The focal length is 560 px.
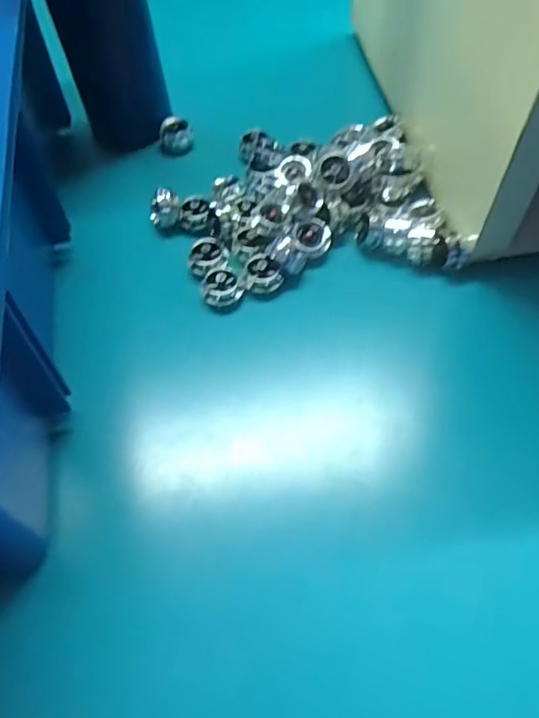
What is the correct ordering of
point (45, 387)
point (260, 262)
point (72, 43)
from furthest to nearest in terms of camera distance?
point (72, 43) > point (260, 262) > point (45, 387)

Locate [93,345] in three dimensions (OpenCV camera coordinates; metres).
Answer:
(-0.122, -0.009, 0.387)

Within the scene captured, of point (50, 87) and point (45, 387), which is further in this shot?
point (50, 87)

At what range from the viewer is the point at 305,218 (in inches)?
14.04

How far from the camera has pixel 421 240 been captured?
337 millimetres

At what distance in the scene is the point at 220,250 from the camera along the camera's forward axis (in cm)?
35.9

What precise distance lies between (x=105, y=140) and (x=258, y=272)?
8.58 inches

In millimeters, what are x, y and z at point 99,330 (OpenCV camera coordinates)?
(-119, -20, 392)

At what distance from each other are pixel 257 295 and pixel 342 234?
7.2cm

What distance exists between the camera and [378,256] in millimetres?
366

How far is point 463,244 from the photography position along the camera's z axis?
1.093 feet

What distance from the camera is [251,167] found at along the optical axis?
0.402 meters

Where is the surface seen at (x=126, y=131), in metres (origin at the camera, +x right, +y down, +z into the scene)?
(-0.114, -0.183, 0.448)

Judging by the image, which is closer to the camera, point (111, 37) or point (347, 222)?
point (347, 222)

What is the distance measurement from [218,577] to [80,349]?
0.581ft

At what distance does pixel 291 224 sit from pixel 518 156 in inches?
5.27

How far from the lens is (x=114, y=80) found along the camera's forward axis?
0.421 metres

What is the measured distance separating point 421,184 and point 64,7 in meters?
0.275

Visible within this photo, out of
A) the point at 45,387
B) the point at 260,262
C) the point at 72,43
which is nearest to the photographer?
the point at 45,387

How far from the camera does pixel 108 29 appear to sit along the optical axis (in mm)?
400

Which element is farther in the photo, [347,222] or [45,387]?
[347,222]

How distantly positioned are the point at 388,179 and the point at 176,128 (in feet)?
0.578

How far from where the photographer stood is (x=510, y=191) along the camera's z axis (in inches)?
11.56
